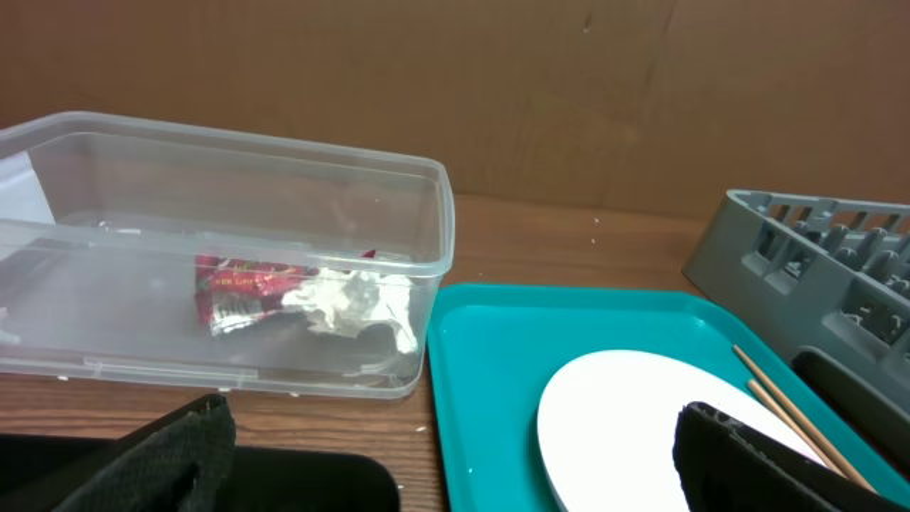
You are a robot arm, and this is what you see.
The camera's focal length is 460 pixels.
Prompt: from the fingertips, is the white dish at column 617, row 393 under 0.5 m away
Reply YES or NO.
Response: YES

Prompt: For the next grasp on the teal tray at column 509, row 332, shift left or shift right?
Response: right

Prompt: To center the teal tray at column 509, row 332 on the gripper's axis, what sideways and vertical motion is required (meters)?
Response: right by 0.04 m, down by 0.15 m

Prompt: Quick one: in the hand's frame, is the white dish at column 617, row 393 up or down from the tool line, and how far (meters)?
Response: down by 0.16 m

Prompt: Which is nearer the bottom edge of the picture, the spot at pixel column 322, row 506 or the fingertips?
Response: the spot at pixel column 322, row 506

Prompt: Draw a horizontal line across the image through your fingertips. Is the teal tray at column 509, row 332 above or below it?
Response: above

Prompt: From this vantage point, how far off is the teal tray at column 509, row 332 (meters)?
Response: 0.38 m

